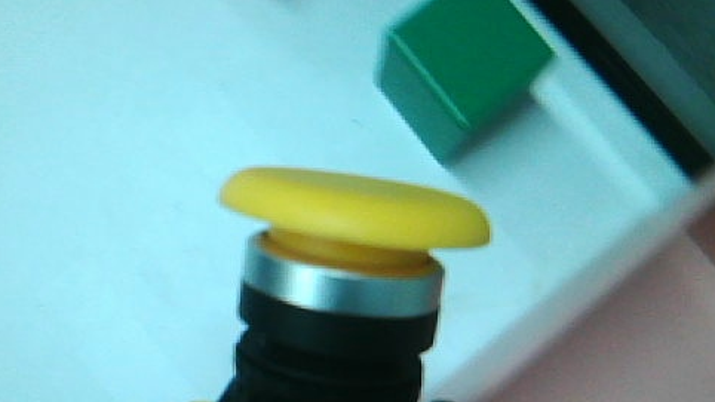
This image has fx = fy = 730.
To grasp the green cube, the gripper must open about 6 cm.
